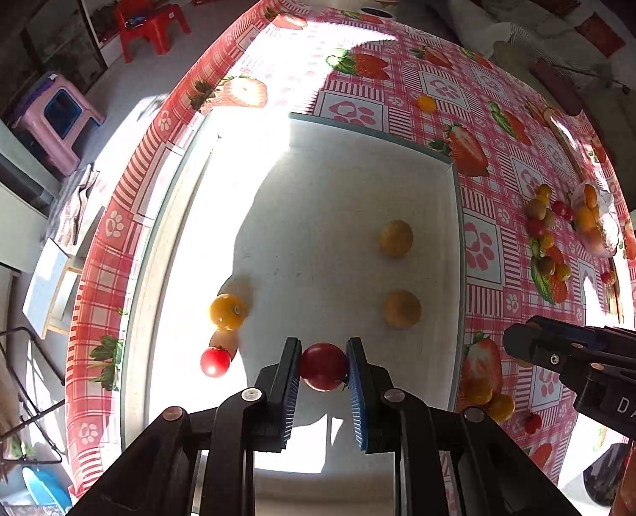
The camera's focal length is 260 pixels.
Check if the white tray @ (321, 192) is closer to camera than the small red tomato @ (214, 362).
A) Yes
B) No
B) No
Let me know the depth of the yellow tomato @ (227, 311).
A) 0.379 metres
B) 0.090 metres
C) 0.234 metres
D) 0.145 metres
D) 0.145 metres
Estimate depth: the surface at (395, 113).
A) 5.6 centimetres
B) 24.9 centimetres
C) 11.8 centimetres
B) 24.9 centimetres
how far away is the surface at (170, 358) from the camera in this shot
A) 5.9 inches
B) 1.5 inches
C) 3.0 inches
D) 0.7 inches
A) 5.9 inches
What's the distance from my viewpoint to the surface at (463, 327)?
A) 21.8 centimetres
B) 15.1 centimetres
B) 15.1 centimetres
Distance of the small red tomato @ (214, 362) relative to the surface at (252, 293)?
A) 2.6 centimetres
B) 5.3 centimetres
B) 5.3 centimetres
